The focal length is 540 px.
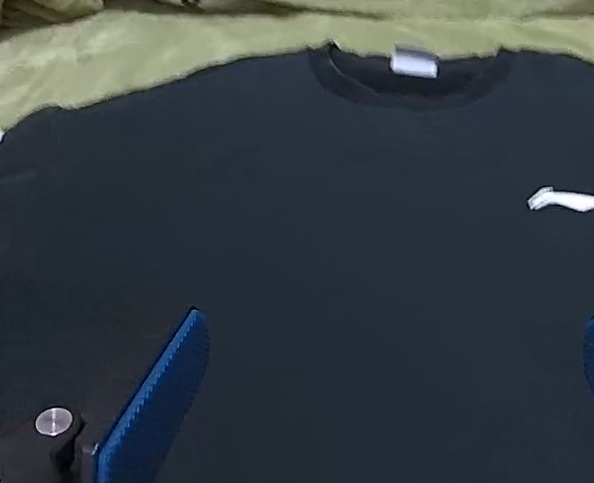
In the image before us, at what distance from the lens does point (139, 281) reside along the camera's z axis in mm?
307

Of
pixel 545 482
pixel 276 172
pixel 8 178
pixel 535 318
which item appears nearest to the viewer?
pixel 545 482

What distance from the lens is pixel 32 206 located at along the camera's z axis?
360mm

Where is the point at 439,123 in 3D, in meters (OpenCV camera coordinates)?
(0.099, -0.082, 0.360)

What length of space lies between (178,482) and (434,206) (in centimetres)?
20.8

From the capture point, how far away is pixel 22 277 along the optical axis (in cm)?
31.4

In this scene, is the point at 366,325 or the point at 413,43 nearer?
the point at 366,325

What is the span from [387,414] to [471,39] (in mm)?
348

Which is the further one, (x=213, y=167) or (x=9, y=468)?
(x=213, y=167)

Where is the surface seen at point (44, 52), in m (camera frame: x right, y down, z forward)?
(-0.321, -0.215, 0.585)

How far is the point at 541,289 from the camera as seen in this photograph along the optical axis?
0.258 m

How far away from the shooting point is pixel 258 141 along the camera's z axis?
1.227 ft

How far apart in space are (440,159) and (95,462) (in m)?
0.302

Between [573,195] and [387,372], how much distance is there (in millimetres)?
160

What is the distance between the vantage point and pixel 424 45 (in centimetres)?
44.3

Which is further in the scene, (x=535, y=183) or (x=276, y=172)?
(x=276, y=172)

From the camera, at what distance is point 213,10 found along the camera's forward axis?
56.4 cm

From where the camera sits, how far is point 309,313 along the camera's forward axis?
0.275 meters

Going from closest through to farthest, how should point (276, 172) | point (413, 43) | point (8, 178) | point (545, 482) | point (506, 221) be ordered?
1. point (545, 482)
2. point (506, 221)
3. point (276, 172)
4. point (8, 178)
5. point (413, 43)

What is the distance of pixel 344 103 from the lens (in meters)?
0.391

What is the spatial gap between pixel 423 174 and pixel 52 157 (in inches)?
11.28

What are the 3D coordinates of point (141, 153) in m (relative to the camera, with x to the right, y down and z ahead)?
(-0.115, -0.061, 0.380)

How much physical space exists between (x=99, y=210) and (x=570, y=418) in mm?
305
